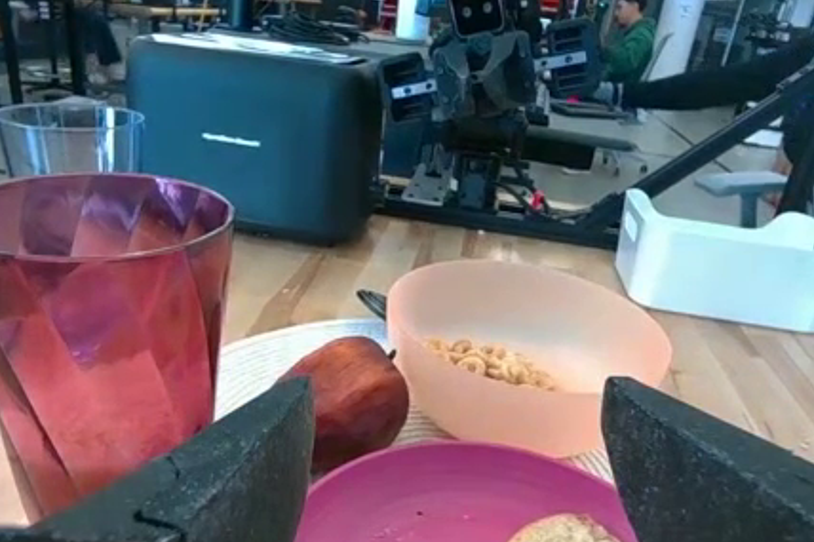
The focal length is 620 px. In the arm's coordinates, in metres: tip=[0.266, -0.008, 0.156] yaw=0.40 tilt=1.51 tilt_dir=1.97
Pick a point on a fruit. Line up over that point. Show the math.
Fruit: pixel (358, 387)
Spot straight below the gripper: below the image
Error right in the image ≈ -0.022 m
Error up in the image ≈ 0.172 m
Image right, in the arm's axes = (cos(yaw), sin(yaw)) = (cos(0.40), sin(0.40)) = (0.921, 0.389)
Image up, in the arm's axes = (-sin(yaw), cos(yaw)) = (-0.389, 0.921)
Move = error right × image right + error up × image up = -0.022 × (0.921, 0.389) + 0.172 × (-0.389, 0.921) = (-0.087, 0.150) m
Goal = tip + move = (0.266, -0.008) + (-0.087, 0.150) = (0.179, 0.142) m
Length of the move = √((-0.087)² + 0.150²) = 0.173 m
Lined up to begin with (within 0.02 m)? 0.173 ≥ 0.02, so no
